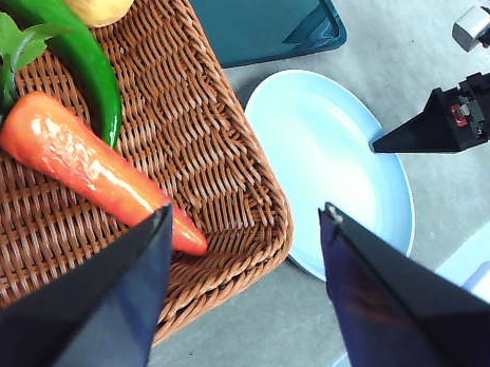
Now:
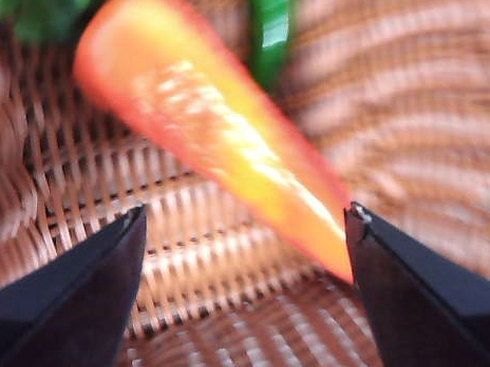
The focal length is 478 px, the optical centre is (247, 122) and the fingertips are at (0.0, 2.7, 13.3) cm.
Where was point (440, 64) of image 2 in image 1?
[205, 124]
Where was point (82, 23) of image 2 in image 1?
[4, 115]
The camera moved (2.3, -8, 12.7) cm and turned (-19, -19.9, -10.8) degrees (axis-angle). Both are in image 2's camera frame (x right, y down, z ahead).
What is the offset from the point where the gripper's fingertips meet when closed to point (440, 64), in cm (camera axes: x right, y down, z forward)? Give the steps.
In image 1: (205, 124)
Lens distortion: small
Without the rotation = (205, 124) rotated by (19, 19.9, 10.8) degrees = (394, -36)
Shift in y = -36 − 64 = -100 px
Pixels from centre = -36 − 122 = -158 px
Depth = (focal length × move down − pixels from centre × move ahead) ÷ shift = (478 × (-8) − (-158) × 12.7) ÷ (-100) = (-3824 − (-2006.6)) ÷ (-100) = -1817.4 ÷ (-100) = 18.2 cm
Right of the camera = (x − centre x) × depth ÷ focal length = (440 − 247) × 18.2 ÷ 478 = 7.3 cm
Down from the camera = (y − centre y) × depth ÷ focal length = (64 − 122) × 18.2 ÷ 478 = -2.2 cm
Offset = (right, down, depth) − fingertips = (7.3, -2.2, 18.2) − (0.0, 2.7, 13.3) = (7.3, -4.9, 4.9) cm
Between the fingers? no
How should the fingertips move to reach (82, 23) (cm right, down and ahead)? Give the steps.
In image 1: (4, 115)
Lens distortion: small
Without the rotation = (4, 115) rotated by (19, 19.9, 10.8) degrees = (199, -71)
Shift in x = 199 − 82 = 117 px
Pixels from centre = 199 − 247 = -48 px
Depth = (focal length × move right − pixels from centre × move ahead) ÷ shift = (478 × 2.3 − (-48) × 12.7) ÷ 117 = (1099.4 − (-609.6)) ÷ 117 = 1709 ÷ 117 = 14.6 cm
Right of the camera = (x − centre x) × depth ÷ focal length = (82 − 247) × 14.6 ÷ 478 = -5.0 cm
Down from the camera = (y − centre y) × depth ÷ focal length = (23 − 122) × 14.6 ÷ 478 = -3.0 cm
Offset = (right, down, depth) − fingertips = (-5.0, -3.0, 14.6) − (0.0, 2.7, 13.3) = (-5.0, -5.7, 1.3) cm
Between the fingers? no
